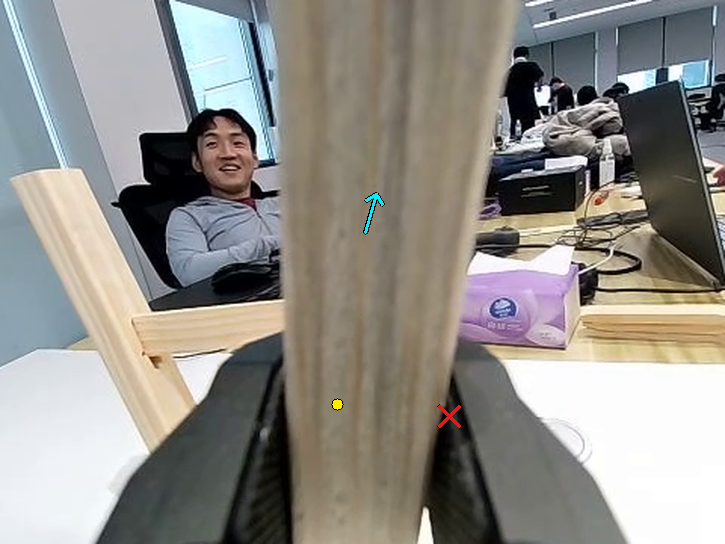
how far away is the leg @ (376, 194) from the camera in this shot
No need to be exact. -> approx. 0.06 metres
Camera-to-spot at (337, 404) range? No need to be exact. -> approx. 0.06 metres
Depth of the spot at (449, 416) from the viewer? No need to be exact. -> approx. 0.07 metres
